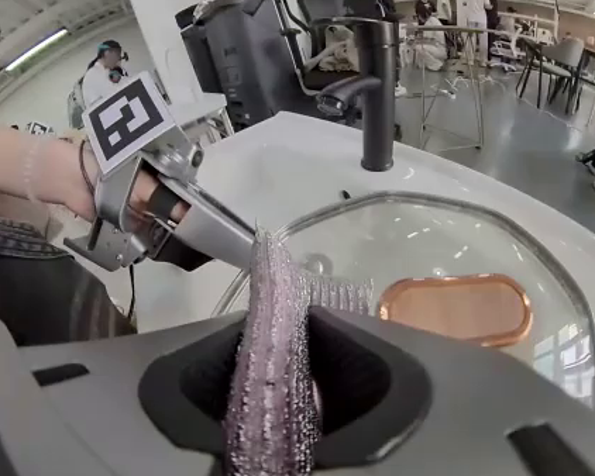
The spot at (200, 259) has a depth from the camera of 20.3 centimetres.
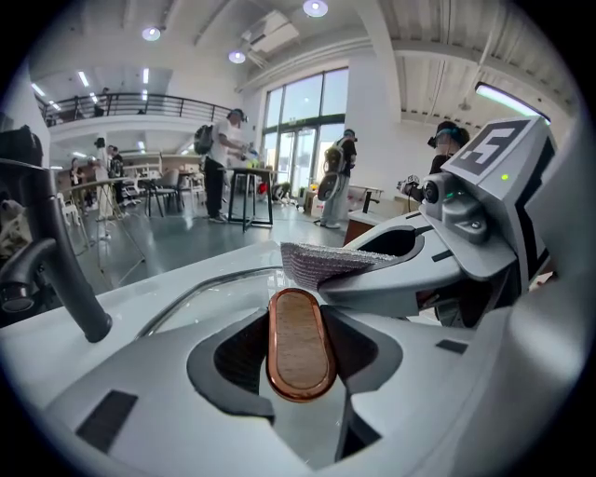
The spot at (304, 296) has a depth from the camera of 10.6 centimetres.
